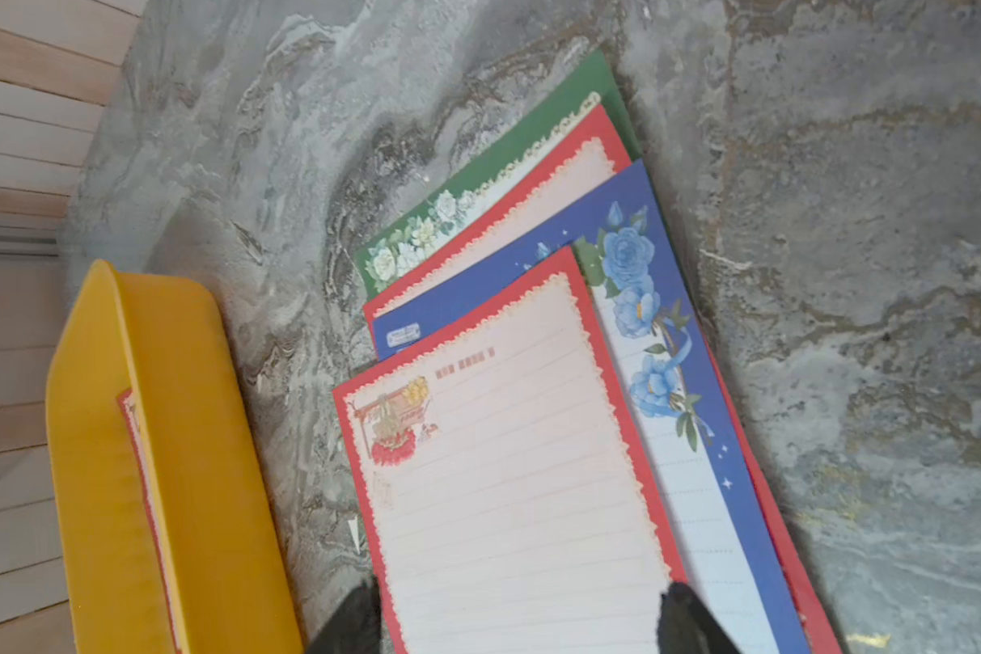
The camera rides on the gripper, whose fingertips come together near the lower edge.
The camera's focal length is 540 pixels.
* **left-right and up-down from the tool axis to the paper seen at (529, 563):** 0.1 cm right; 10.6 cm down.
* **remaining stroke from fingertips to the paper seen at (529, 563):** 9.9 cm.
